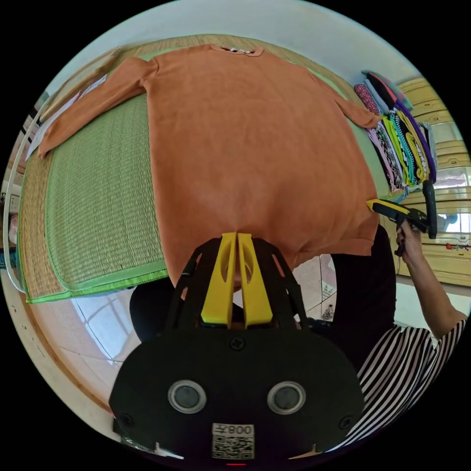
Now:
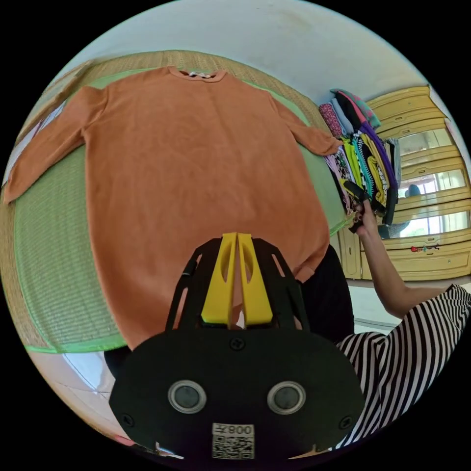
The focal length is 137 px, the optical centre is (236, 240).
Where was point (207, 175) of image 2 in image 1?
[267, 119]
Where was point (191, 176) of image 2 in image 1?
[253, 118]
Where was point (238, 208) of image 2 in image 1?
[298, 149]
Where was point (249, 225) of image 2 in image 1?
[310, 166]
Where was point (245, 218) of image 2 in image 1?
[305, 158]
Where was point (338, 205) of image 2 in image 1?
[383, 179]
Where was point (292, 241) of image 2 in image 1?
[348, 193]
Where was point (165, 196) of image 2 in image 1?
[229, 128]
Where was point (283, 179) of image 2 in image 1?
[334, 137]
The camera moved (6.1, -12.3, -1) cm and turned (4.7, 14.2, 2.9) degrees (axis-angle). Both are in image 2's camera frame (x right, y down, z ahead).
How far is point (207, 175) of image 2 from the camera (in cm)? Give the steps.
Same point in image 1: (267, 119)
Lens distortion: too large to triangulate
Depth by eye ≈ 29.5 cm
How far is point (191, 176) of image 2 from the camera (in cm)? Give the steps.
Same point in image 1: (253, 118)
Lens distortion: too large to triangulate
Depth by eye ≈ 27.8 cm
